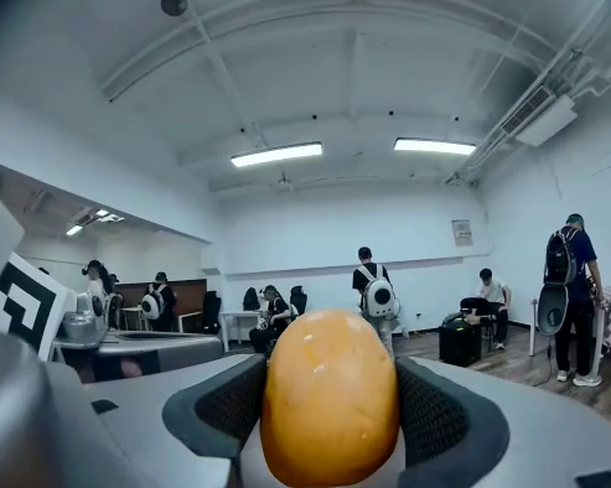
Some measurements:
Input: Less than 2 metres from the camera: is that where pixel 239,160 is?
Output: no
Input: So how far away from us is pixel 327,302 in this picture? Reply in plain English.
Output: Depth: 3.75 metres.
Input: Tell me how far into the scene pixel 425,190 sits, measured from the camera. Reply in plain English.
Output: Roughly 3.72 metres from the viewpoint.
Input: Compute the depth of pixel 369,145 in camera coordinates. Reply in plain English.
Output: The camera is 3.20 metres from pixel 369,145.
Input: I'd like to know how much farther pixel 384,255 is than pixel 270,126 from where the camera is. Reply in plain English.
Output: Looks like 0.78 metres.
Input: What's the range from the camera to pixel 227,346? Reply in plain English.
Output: 3.53 metres.
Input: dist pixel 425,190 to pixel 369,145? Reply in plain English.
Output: ~1.72 metres
